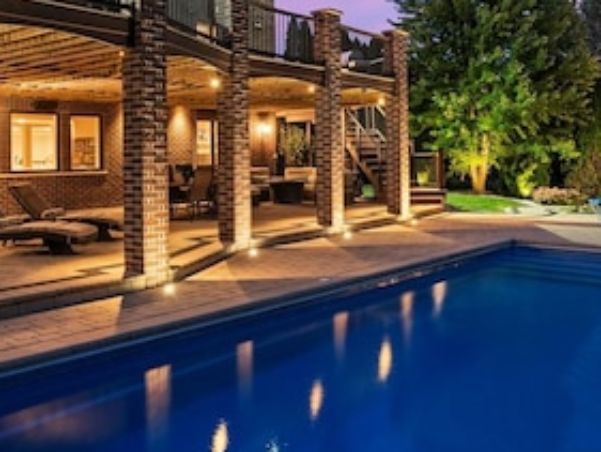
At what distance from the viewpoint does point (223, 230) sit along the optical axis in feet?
42.6

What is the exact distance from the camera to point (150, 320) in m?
7.80

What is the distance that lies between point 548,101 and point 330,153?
9.46m

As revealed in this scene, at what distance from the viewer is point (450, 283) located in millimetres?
11921

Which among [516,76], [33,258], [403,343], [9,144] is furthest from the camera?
[516,76]

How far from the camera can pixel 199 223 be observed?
1677 centimetres

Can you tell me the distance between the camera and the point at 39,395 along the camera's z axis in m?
6.26

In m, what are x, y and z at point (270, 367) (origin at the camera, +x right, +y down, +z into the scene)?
(-0.32, 1.50, 7.54)

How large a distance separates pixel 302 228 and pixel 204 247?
141 inches

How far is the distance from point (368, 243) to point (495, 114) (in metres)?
9.01

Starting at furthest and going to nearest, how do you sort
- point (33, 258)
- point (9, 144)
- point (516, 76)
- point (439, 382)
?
point (516, 76)
point (9, 144)
point (33, 258)
point (439, 382)

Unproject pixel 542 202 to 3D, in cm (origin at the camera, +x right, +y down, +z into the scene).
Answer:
(788, -79, 2281)

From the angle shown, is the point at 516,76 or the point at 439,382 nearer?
the point at 439,382

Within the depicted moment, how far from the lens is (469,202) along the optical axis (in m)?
21.7

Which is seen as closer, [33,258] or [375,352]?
[375,352]

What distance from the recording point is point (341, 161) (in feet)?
52.0

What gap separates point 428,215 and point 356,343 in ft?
39.3

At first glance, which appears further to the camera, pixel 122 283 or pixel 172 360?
pixel 122 283

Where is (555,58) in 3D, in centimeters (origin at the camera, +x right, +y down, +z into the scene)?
(800, -526, 2180)

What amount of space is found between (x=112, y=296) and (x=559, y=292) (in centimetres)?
701

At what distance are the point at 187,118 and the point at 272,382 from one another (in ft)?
49.3

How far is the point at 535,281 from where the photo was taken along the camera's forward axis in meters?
12.2

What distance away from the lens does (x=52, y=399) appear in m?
6.23
